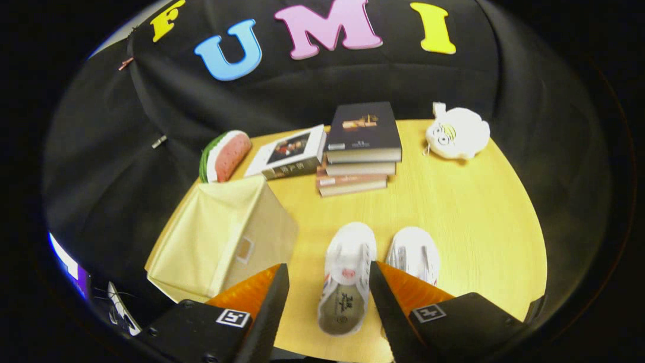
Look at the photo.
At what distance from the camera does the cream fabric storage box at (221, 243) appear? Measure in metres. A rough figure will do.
0.40 metres

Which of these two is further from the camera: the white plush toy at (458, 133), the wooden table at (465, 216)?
The white plush toy

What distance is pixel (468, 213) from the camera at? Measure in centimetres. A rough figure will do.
31 centimetres

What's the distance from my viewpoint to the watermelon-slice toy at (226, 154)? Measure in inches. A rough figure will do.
25 inches

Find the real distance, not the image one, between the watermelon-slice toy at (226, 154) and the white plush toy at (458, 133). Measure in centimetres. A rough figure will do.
73 centimetres

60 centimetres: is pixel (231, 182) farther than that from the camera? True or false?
False

